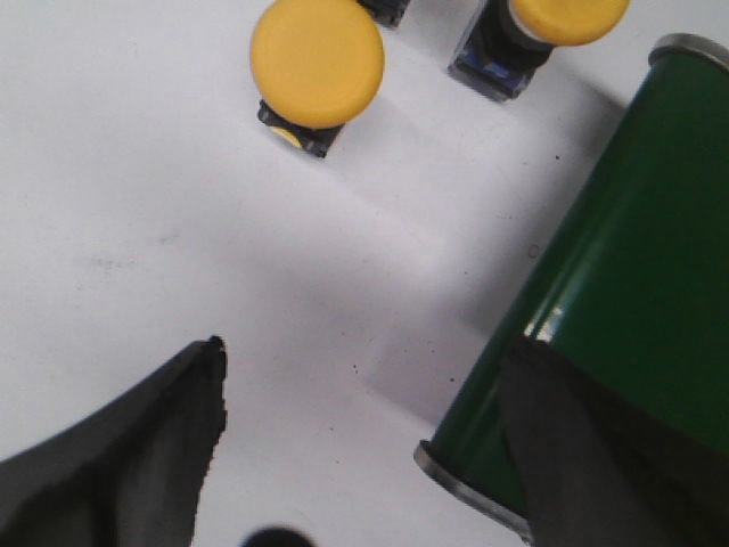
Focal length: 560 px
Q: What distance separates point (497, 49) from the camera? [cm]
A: Point (497, 49) sits about 20.4 centimeters away.
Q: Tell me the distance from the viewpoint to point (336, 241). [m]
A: It's about 0.236 meters away.
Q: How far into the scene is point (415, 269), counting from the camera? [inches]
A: Close to 9.4 inches.
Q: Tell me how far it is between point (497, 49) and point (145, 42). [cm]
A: About 13.8 centimeters, straight-line.
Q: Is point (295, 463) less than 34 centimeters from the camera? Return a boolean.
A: true
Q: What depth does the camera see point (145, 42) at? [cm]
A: I'd say 22.6 centimeters.
